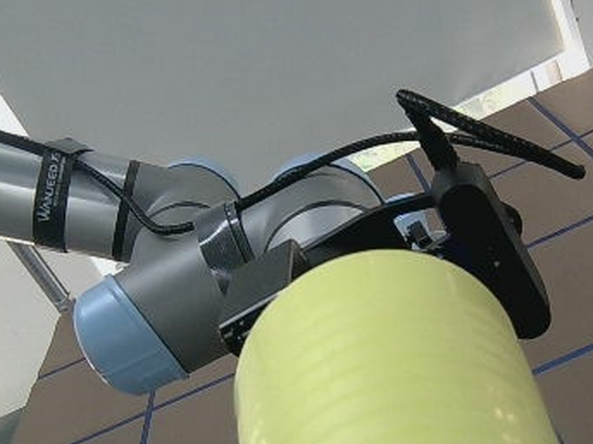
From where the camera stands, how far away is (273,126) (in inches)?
73.97

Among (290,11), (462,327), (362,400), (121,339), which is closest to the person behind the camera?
(362,400)

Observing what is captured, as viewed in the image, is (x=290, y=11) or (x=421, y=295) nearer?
(x=421, y=295)

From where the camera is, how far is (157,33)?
1779 mm

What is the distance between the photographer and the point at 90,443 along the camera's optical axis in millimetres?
1114

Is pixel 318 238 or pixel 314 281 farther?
pixel 318 238

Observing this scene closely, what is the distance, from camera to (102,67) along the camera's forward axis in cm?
180.8

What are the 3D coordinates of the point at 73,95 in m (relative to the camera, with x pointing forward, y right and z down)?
(1.835, -0.485, -0.274)

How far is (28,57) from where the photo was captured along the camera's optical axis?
180.1cm

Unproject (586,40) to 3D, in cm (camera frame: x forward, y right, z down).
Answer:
(175.0, 63.6, -39.9)

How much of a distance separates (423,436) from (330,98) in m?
1.754

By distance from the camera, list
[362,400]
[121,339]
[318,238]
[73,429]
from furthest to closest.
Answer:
1. [73,429]
2. [121,339]
3. [318,238]
4. [362,400]

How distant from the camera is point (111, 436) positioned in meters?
1.101

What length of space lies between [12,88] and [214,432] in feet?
3.683

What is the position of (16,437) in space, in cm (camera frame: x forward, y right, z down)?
(122.1, -42.0, 32.6)

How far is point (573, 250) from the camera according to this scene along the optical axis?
0.976 meters

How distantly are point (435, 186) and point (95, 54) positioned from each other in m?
1.561

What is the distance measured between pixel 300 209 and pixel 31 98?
1560 millimetres

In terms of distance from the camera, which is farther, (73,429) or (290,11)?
(290,11)

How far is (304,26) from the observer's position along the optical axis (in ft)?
5.845

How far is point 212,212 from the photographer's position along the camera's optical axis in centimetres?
46.1

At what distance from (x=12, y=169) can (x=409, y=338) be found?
0.430 meters

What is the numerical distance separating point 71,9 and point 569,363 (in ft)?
4.418
